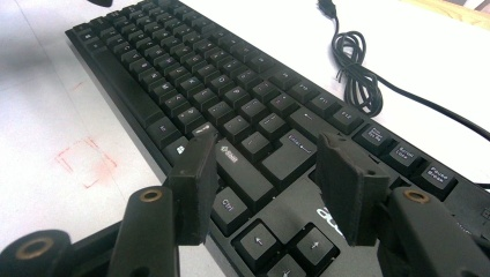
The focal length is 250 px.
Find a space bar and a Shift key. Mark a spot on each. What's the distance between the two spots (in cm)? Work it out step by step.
Space bar: pixel (145, 110), depth ≈ 18.2 cm
Shift key: pixel (254, 188), depth ≈ 13.9 cm
Gap in the image plane ≈ 9.2 cm
Depth gap = 18.2 − 13.9 = 4.3 cm
Straight-line distance = √(gap in the image plane² + depth gap²) = √(9.2² + 4.3²) = 10.2 cm
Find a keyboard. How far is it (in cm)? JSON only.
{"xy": [194, 83], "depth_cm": 19.5}
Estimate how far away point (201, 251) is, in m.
0.139
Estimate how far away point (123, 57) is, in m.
0.226
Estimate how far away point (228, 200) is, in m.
0.136
